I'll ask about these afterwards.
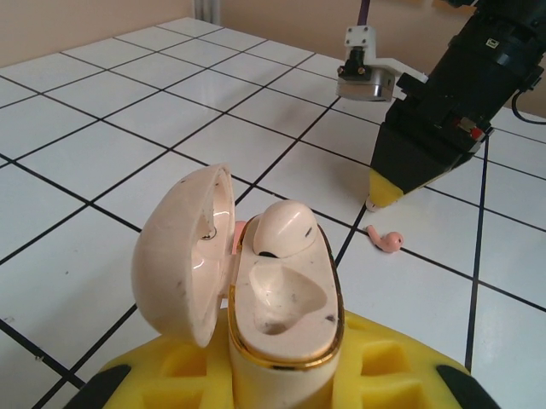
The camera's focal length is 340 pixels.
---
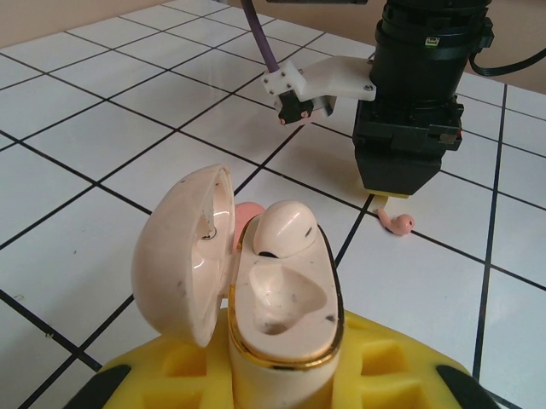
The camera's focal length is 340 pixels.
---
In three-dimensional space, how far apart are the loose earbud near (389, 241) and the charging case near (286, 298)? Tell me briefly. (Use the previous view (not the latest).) Straight line: 21.8 cm.
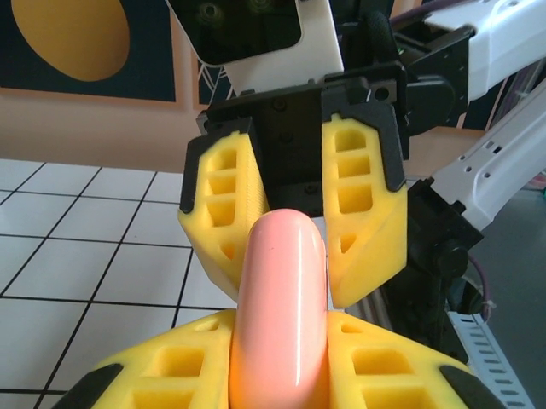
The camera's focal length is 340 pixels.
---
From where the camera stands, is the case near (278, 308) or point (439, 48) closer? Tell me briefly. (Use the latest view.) the case near (278, 308)
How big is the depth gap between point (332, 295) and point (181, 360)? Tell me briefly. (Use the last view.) By about 2.7 cm.
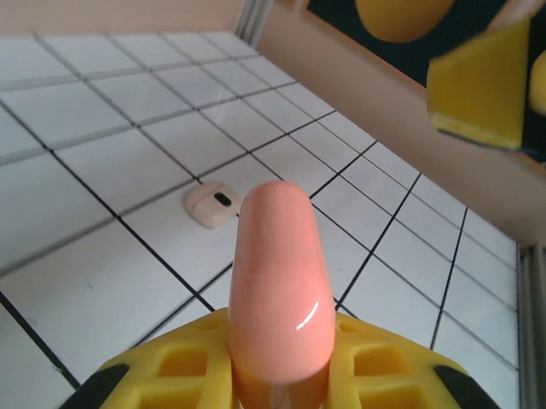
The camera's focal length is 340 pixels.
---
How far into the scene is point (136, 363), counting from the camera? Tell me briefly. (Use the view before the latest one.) Estimated at 6.4 cm.
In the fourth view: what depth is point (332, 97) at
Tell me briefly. I'd say 72.0 cm.
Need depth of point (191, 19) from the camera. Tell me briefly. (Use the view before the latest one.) I'd estimate 12.1 cm.
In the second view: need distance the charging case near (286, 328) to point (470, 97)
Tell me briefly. I get 51.2 cm.
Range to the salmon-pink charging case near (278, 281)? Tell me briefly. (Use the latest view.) Depth: 6.5 cm.
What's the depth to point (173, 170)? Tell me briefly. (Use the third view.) 68.6 cm or so.
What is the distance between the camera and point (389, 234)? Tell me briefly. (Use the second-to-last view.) About 10.2 cm from the camera.
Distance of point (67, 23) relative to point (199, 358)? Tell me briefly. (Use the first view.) Close to 60.4 cm.
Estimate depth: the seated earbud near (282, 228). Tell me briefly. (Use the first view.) The seated earbud near (282, 228) sits about 7.9 cm away.
